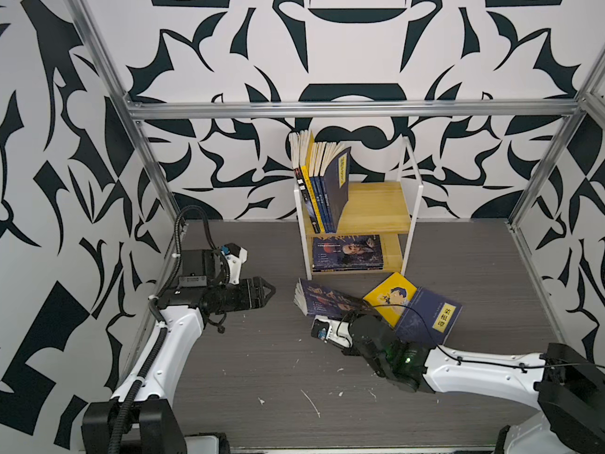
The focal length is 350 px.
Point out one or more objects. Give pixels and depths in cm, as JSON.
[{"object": "blue book", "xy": [323, 162], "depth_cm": 82.0}, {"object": "large yellow book", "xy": [307, 167], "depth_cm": 78.9}, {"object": "black standing book on shelf", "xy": [297, 156], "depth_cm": 79.2}]
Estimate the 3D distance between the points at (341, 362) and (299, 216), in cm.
38.7
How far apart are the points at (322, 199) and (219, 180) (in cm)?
48.2
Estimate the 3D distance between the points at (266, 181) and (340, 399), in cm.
71.0
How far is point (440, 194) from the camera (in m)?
1.212
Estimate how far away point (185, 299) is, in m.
0.590
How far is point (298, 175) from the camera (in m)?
0.777
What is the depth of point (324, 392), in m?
0.870
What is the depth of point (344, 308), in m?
0.872
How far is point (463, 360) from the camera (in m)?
0.553
